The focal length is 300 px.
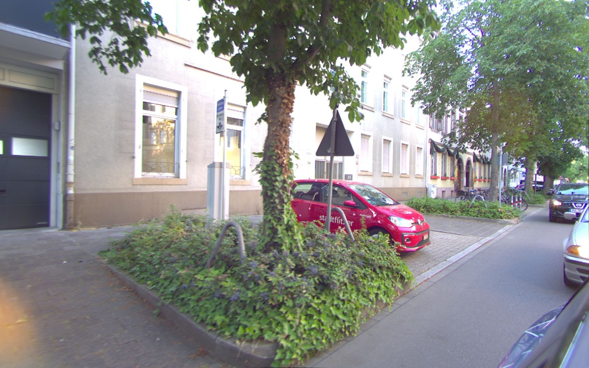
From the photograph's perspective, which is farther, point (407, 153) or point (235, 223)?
point (407, 153)

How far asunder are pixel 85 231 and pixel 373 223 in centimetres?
622

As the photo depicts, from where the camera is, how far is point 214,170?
21.9 feet

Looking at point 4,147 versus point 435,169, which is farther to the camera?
point 435,169

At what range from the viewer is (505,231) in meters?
9.47

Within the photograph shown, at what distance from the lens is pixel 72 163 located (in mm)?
6930

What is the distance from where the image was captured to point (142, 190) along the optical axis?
26.7ft

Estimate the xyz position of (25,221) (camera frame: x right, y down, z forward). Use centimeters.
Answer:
(-601, 90, 690)

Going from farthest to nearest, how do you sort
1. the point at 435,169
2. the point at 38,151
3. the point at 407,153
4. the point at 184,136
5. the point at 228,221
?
the point at 435,169
the point at 407,153
the point at 184,136
the point at 38,151
the point at 228,221

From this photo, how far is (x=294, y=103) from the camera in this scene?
3.76m

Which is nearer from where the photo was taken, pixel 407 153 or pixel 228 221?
pixel 228 221

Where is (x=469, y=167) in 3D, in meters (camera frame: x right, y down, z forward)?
(19.03, -1.33, 32.34)

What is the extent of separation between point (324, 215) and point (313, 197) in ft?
3.05

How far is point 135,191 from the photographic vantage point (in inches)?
314

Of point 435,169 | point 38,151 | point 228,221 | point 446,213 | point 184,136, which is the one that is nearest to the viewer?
point 228,221

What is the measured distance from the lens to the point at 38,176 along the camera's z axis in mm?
7070

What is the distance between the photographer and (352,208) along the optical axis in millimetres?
6289

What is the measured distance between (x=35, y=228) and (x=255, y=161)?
6.21 m

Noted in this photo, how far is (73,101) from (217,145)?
12.8 feet

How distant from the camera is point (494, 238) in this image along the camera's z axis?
8295mm

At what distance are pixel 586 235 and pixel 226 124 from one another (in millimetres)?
6313

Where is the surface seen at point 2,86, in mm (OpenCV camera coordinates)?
(-6238, -1952, 6587)

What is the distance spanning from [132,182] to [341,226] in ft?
18.0
